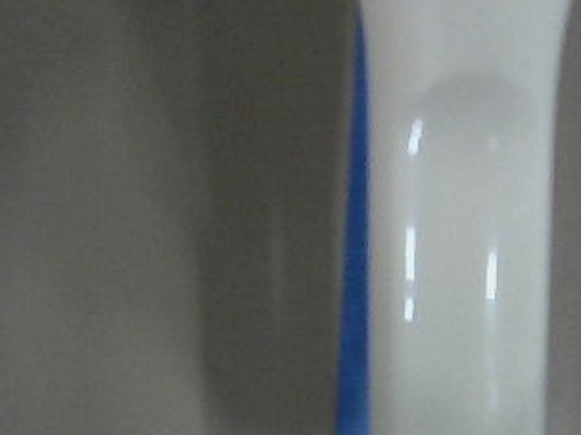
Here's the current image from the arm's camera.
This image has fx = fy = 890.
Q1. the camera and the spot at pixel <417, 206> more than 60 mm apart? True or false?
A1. True

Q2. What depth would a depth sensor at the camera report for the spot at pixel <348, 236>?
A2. 170 mm

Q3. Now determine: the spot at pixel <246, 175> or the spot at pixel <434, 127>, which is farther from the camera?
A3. The spot at pixel <246, 175>

